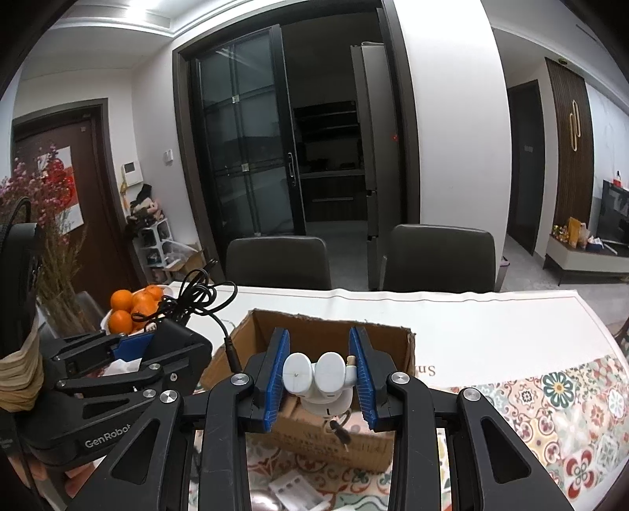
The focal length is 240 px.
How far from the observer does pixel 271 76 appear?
113.7cm

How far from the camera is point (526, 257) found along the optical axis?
79.85 inches

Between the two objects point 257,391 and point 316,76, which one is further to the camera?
point 316,76

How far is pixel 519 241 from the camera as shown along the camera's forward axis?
2.39 m

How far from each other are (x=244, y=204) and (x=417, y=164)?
1168mm

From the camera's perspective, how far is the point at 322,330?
12.65 inches

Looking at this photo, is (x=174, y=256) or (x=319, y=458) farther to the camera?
(x=174, y=256)

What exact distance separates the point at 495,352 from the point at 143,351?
0.55m

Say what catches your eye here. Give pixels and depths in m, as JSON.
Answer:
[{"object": "small white figurine", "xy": [319, 377], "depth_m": 0.096}]

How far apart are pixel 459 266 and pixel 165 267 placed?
1888 millimetres

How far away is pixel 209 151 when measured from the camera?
1.47m

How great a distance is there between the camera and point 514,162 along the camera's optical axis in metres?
2.28

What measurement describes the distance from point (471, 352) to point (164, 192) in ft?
6.89

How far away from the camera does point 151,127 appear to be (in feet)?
4.35

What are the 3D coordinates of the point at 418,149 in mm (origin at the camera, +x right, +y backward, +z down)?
(533, -1089, -644)

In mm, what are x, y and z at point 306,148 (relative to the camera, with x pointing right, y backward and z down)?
(-170, -3166, -1750)

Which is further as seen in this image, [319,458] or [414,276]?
[414,276]

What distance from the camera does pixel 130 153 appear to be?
1391 millimetres
